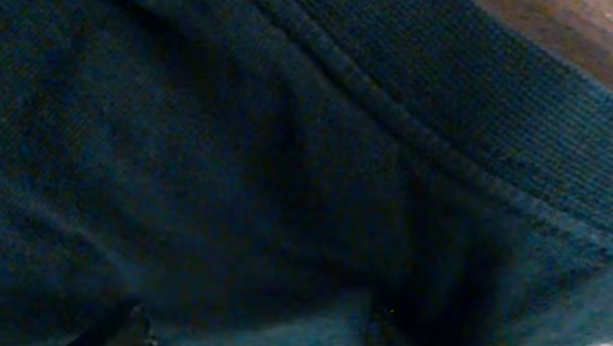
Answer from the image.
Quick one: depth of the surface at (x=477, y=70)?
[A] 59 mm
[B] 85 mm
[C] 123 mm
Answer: B
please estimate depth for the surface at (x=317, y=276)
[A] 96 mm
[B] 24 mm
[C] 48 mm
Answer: A
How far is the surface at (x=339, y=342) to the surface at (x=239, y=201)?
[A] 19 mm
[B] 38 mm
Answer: B
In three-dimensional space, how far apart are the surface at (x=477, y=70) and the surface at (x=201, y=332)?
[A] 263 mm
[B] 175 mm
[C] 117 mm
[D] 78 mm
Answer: D
